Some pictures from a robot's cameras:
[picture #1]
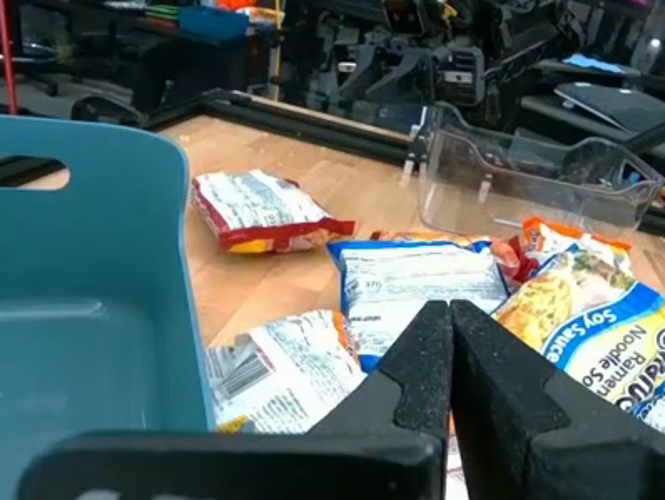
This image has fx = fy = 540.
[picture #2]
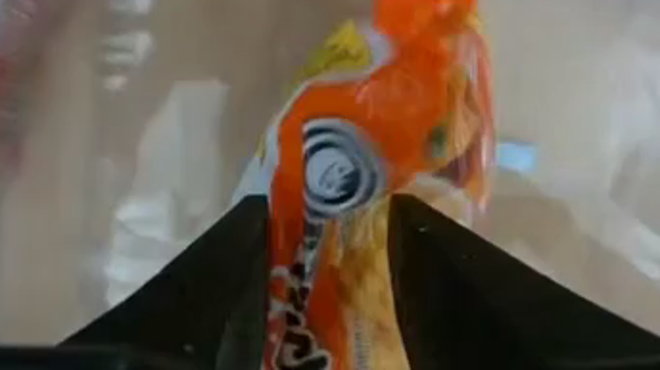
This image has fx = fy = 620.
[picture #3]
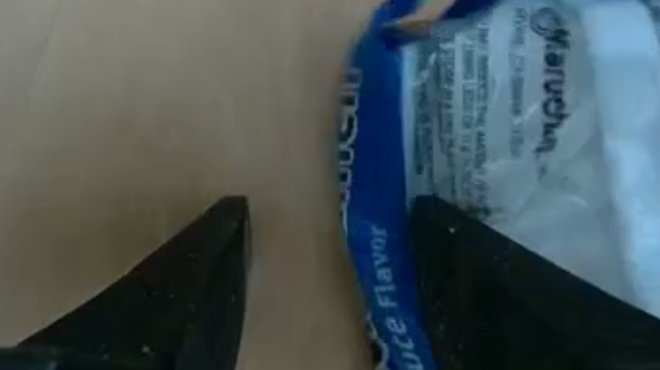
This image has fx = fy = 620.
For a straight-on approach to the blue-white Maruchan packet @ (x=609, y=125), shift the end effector 0.041 m right and 0.022 m up.
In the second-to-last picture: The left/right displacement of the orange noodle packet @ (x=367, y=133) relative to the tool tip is 0.007 m right.
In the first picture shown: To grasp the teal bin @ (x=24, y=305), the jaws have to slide left.
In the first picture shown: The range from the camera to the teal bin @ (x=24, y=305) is 0.328 m.
